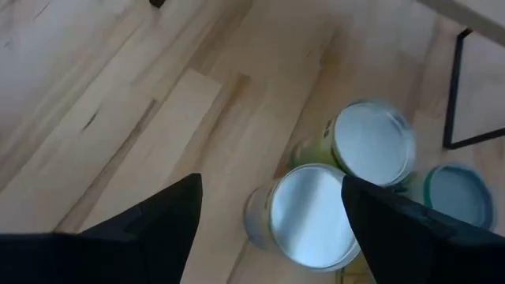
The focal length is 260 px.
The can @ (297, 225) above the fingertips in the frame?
no
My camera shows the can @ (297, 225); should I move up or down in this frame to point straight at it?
down
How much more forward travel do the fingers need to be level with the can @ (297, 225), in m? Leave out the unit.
0.037
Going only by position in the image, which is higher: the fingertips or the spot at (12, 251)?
the fingertips
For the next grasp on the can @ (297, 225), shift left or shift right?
right
